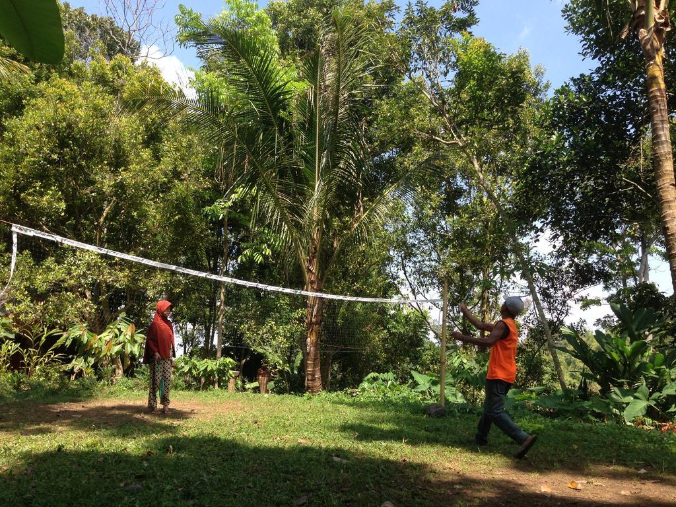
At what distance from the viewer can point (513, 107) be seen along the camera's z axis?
12.1m

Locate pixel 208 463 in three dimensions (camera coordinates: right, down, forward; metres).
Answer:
(-1.03, 1.69, 4.03)

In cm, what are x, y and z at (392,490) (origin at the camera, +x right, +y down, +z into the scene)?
(38, 166, 353)

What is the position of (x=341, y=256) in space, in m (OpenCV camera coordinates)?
(0.09, 0.08, 12.91)

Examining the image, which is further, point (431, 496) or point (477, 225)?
point (477, 225)

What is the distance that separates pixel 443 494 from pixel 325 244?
7.96 m

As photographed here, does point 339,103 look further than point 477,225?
No

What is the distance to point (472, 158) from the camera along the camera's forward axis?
11594 millimetres

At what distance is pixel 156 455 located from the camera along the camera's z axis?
14.0ft

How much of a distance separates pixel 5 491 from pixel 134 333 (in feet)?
25.5

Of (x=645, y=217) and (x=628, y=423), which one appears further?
(x=645, y=217)

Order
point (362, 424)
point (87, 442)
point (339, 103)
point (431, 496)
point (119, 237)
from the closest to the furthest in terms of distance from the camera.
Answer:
point (431, 496) < point (87, 442) < point (362, 424) < point (339, 103) < point (119, 237)

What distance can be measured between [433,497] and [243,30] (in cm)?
923

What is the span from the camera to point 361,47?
9.87 meters

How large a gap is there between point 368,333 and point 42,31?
12.4 m

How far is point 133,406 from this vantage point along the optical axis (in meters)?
7.53

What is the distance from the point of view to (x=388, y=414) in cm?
729

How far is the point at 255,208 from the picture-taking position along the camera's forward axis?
32.7 ft

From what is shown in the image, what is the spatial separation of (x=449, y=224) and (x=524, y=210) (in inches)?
104

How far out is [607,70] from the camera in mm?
9008

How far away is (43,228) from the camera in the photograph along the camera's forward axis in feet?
35.6

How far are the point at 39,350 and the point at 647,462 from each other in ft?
32.8

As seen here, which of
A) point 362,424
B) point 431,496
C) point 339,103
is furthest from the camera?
point 339,103
